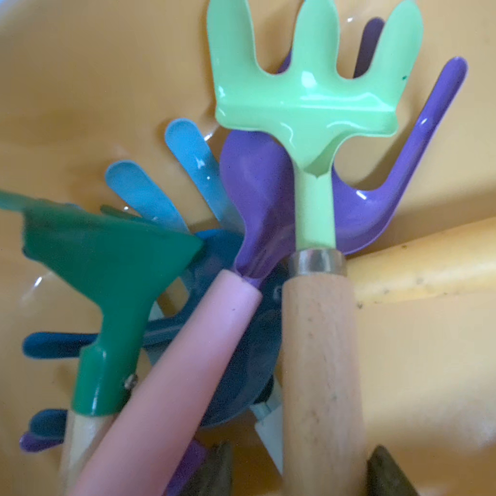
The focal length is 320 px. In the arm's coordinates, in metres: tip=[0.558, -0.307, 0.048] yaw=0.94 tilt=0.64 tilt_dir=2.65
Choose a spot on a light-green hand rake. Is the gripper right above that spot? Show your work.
Light-green hand rake: at (315, 89)
Spot straight below the gripper: (291, 463)
Offset right in the image ≈ 0.009 m
Offset up in the image ≈ 0.117 m
Image right, in the arm's axes = (cos(yaw), sin(yaw)) = (cos(0.94), sin(0.94)) = (0.590, 0.808)
Image up, in the arm's axes = (-sin(yaw), cos(yaw)) = (-0.808, 0.590)
Move = offset right × image right + offset up × image up = 0.009 × (0.590, 0.808) + 0.117 × (-0.808, 0.590) = (-0.089, 0.076) m
New position = tip + move = (0.558, -0.307) + (-0.089, 0.076) = (0.469, -0.231) m
Length of the move = √((-0.089)² + 0.076²) = 0.117 m
Lined up (within 0.02 m)? 0.117 ≥ 0.02, so no
